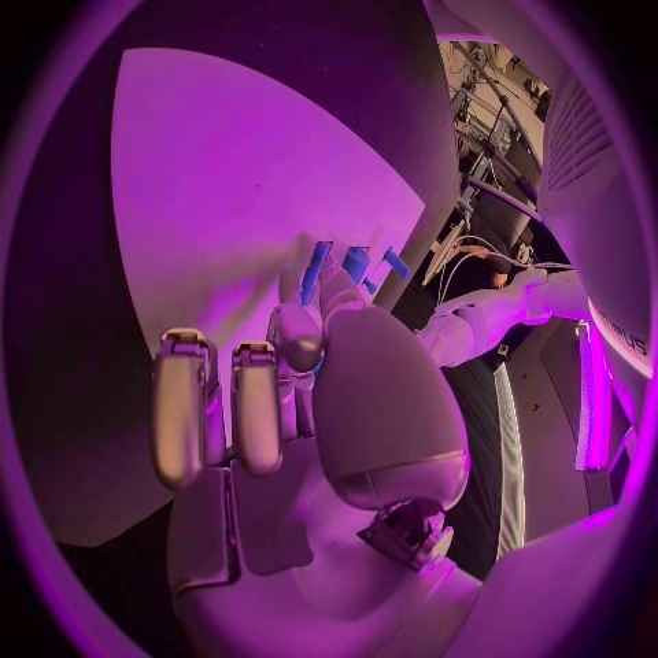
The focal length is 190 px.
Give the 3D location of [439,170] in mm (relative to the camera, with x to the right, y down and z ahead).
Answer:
(202, -220, 238)

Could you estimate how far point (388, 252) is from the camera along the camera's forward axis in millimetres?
251

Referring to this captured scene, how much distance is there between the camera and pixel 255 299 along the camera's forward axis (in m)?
0.128

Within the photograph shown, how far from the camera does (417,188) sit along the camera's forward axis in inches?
8.58

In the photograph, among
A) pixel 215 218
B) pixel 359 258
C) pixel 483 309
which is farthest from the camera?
pixel 483 309

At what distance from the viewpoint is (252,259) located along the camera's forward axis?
0.105 metres

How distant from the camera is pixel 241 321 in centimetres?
13.1

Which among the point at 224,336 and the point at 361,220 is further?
the point at 361,220

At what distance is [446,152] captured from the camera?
0.213m

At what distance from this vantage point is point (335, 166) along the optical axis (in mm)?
105

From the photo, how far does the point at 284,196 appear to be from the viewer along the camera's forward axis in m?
0.094

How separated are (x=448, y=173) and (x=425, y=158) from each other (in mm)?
181

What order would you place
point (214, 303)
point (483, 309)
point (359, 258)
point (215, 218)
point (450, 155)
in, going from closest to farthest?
point (215, 218) → point (214, 303) → point (359, 258) → point (450, 155) → point (483, 309)

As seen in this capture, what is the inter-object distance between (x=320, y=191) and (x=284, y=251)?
41 mm

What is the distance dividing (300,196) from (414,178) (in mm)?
188

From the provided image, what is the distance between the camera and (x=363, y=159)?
0.118m

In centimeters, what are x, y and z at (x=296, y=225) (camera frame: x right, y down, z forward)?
(-1.8, -5.5, 11.5)

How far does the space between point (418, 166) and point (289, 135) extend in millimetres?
199

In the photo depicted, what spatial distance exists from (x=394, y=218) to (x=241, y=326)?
212mm

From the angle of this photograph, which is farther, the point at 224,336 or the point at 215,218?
the point at 224,336

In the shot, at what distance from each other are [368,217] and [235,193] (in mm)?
138

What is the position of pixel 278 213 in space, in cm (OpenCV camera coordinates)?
(-2.6, -5.4, 9.8)

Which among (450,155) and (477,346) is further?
(477,346)
